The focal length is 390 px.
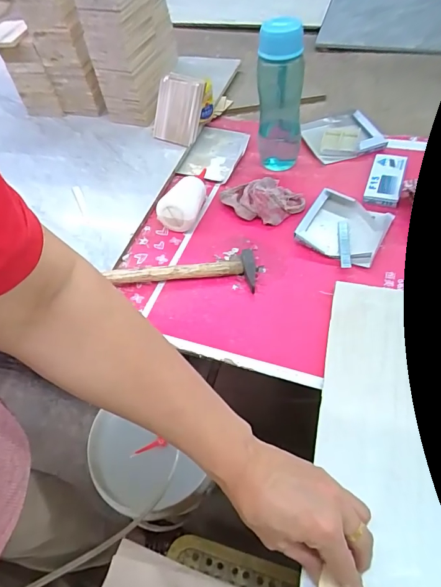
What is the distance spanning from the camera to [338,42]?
110.2 centimetres

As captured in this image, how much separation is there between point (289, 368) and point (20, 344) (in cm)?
32.7

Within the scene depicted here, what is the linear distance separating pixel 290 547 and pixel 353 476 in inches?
4.61

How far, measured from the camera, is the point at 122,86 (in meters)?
0.803

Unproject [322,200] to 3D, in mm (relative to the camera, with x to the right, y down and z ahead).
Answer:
(173, -158, 665)

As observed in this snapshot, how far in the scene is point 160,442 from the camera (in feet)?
2.679

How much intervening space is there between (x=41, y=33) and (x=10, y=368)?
998mm

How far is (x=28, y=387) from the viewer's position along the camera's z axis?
1.285 metres

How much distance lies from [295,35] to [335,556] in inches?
25.59

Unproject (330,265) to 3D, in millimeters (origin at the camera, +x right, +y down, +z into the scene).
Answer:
(164, -41, 585)

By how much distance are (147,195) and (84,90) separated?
1.128 ft

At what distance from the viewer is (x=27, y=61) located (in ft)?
2.748

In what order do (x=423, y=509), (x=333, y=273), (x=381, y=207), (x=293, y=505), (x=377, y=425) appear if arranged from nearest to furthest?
(x=293, y=505) < (x=423, y=509) < (x=377, y=425) < (x=333, y=273) < (x=381, y=207)

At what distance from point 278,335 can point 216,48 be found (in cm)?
109.8

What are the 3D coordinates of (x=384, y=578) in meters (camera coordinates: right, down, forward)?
(0.148, 0.258, 0.355)

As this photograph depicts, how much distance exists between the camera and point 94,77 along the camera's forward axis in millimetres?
828

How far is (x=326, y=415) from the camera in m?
0.446

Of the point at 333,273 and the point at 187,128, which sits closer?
the point at 333,273

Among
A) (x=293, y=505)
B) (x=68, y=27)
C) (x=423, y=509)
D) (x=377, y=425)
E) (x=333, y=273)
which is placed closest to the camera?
(x=293, y=505)

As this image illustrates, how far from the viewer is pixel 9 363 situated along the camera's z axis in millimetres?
1315

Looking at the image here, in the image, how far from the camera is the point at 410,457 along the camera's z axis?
40.9 centimetres

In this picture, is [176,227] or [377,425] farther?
[176,227]

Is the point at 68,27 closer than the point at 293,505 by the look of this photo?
No
